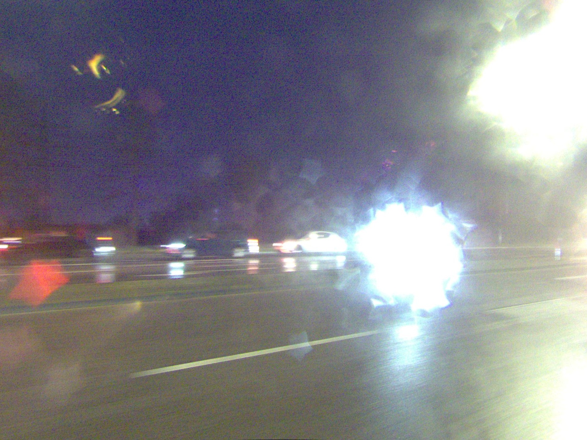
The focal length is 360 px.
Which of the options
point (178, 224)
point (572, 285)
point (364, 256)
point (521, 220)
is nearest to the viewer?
point (572, 285)

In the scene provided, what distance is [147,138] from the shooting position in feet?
93.2

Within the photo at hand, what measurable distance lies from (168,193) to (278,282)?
22356mm

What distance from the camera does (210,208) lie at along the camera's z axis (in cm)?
3462

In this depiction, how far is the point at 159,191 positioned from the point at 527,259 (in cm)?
2469

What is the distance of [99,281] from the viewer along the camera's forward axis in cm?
768

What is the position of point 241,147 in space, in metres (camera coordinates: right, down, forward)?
(-4.78, -6.43, 33.16)

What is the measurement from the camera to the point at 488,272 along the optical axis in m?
12.3

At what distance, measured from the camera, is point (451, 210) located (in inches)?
2035

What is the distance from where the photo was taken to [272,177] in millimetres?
33468

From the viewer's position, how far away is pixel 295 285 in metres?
8.66

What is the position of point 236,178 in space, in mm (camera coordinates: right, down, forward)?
(-5699, -3965, 35864)

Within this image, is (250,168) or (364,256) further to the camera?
(250,168)

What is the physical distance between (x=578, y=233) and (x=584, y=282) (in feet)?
215

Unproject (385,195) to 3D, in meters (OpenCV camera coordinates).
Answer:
(11.50, -2.98, 45.87)

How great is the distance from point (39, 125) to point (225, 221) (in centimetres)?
1637

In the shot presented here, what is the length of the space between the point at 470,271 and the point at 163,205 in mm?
23472

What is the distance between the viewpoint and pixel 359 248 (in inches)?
1213

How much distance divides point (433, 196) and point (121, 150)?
54.5 m

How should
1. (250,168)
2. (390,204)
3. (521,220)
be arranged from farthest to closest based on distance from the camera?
(521,220)
(390,204)
(250,168)

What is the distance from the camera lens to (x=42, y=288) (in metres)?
6.79

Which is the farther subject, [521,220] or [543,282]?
[521,220]

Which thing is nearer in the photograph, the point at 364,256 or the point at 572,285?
the point at 572,285
